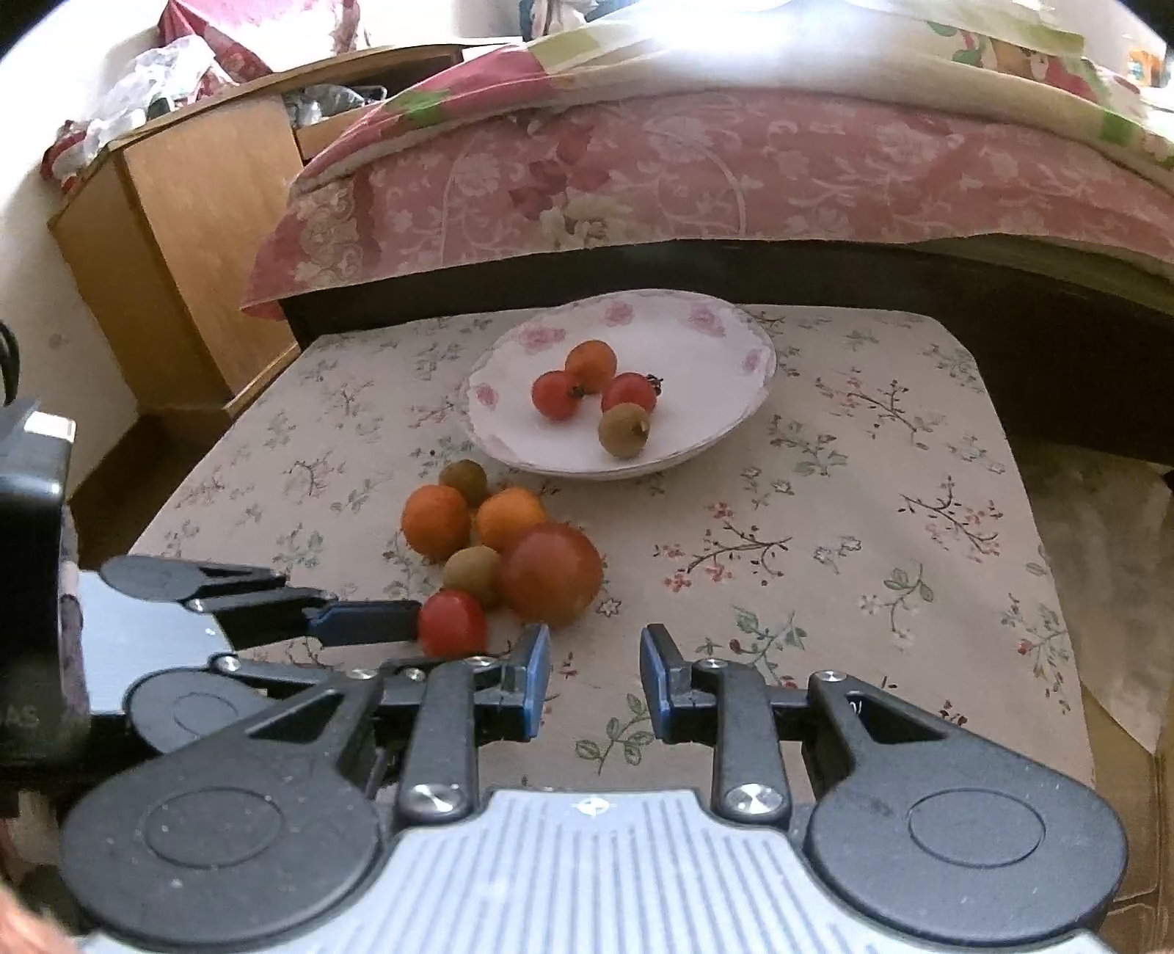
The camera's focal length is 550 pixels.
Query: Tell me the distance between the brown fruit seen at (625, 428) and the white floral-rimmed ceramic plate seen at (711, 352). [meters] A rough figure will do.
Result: It comes to 0.10 meters.
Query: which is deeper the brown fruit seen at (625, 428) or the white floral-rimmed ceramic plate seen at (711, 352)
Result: The white floral-rimmed ceramic plate is farther.
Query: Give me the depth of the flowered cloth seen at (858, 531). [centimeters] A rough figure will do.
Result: 23 centimeters or so.
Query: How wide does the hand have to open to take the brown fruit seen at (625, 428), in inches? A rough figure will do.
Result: 1 inch
